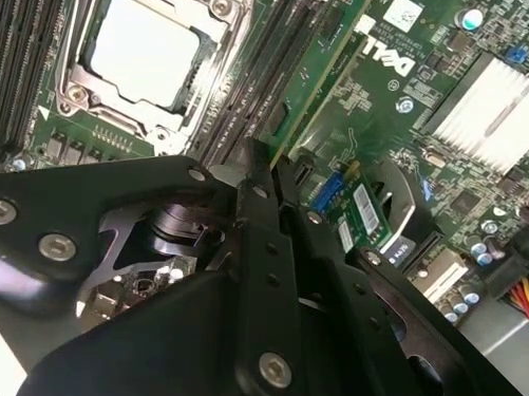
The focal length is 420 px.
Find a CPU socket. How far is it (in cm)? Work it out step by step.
Location: (156, 32)
Opposite edges: (68, 23), (227, 70)
Span in pixels = √((227 − 68)² + (70 − 23)²) = 166 px
Real span ≈ 7.7 cm
Depth = focal length × real span / span in pixels = 420 × 7.7 / 166 = 19.5 cm
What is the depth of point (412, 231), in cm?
15.5
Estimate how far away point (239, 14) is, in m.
0.185
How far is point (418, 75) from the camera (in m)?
0.194
